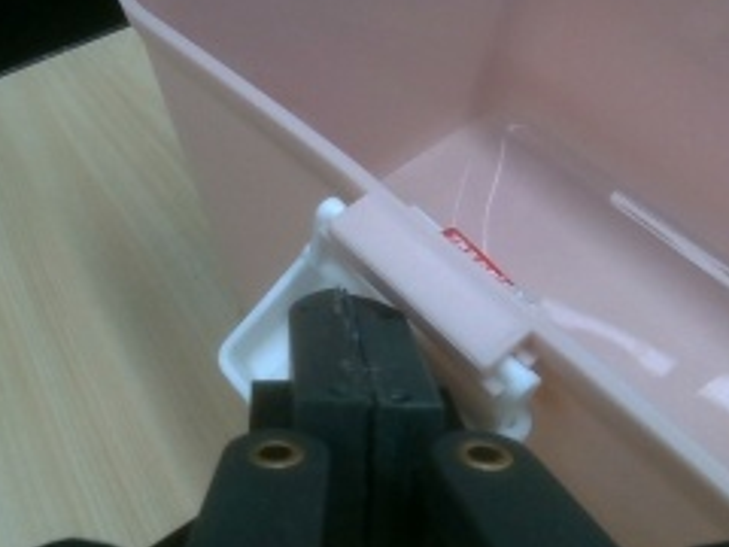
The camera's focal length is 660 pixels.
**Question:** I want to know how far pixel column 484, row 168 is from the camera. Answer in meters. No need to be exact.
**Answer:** Approximately 0.28 meters.

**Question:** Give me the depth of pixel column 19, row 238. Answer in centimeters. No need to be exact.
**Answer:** Approximately 25 centimeters.

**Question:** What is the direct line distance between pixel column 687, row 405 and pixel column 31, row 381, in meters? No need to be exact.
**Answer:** Approximately 0.22 meters.

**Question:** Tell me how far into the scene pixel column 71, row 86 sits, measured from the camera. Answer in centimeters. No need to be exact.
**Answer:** Approximately 30 centimeters.

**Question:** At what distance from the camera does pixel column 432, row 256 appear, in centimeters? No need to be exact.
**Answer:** Approximately 9 centimeters.

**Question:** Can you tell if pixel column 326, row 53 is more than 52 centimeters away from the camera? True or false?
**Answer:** False.

